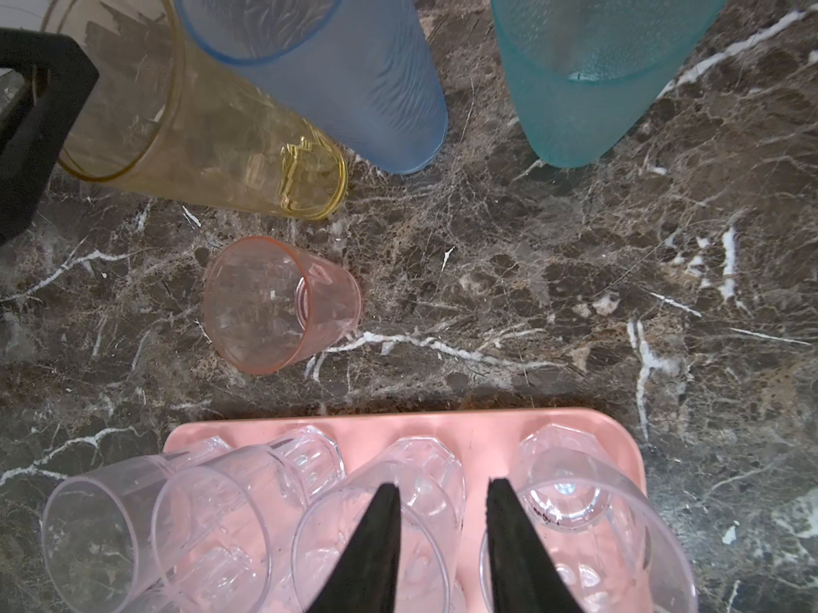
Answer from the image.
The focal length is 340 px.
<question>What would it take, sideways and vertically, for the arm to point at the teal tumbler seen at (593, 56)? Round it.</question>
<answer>right by 5 cm, up by 11 cm</answer>
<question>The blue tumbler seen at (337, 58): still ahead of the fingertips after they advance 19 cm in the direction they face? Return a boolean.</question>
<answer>false</answer>
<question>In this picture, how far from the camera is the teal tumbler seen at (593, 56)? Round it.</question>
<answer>12 cm</answer>
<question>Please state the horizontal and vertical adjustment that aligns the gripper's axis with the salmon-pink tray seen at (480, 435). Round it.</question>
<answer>right by 3 cm, down by 10 cm</answer>
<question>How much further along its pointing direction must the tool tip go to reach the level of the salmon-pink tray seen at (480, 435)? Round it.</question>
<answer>11 cm</answer>
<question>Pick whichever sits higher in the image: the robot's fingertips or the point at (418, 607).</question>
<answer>the robot's fingertips</answer>
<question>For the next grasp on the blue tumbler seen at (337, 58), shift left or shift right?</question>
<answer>left</answer>
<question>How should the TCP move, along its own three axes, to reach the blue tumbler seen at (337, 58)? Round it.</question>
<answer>left by 4 cm, up by 11 cm, forward by 9 cm</answer>
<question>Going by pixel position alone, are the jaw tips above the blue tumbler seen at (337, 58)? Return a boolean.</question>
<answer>false</answer>
